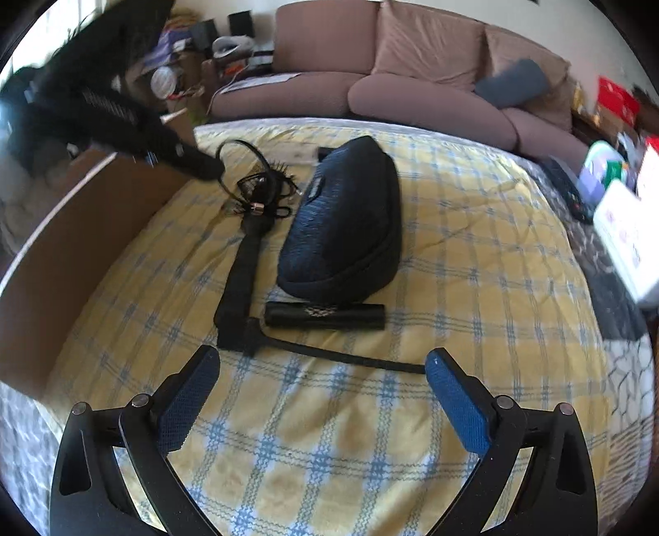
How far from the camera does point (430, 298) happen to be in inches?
6.34

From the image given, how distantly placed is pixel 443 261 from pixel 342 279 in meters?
0.097

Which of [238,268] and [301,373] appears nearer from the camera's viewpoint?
[301,373]

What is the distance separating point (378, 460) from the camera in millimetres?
100

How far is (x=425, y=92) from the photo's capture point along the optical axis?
676 millimetres

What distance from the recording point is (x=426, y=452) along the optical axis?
0.327 ft

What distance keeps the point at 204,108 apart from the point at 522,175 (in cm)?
128.4

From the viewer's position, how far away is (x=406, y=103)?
68.1cm

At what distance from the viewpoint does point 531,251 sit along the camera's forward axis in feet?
0.597

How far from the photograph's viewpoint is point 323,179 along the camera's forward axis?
0.176 meters

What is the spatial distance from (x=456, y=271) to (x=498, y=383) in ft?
0.294

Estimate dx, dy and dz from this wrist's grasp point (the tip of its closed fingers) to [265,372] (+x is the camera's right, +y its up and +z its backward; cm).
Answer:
(-3.5, -2.0, -0.5)

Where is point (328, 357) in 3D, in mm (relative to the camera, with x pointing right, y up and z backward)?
(3, -48, -139)

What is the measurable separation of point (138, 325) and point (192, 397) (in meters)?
0.121

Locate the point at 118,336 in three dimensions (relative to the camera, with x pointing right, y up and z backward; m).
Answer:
(-0.159, -0.049, -0.144)

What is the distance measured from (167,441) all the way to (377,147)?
21.6 cm

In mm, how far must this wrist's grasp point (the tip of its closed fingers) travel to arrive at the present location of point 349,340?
22

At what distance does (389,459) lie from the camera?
100 millimetres

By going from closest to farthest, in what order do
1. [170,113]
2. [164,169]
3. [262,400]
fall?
1. [262,400]
2. [164,169]
3. [170,113]

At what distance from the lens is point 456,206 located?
0.734 feet

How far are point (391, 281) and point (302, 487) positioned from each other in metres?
0.140

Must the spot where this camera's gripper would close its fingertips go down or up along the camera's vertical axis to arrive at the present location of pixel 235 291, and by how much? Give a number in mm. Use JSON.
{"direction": "up", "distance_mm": 24}

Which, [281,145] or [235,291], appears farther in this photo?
[281,145]

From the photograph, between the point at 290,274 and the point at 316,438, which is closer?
the point at 316,438

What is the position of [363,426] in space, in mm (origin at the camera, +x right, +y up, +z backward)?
(21, -79, -113)

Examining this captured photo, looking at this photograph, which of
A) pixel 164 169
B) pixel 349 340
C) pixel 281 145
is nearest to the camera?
pixel 349 340

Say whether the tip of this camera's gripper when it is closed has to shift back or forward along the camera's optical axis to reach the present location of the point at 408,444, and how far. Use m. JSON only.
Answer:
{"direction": "back", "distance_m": 0.025}
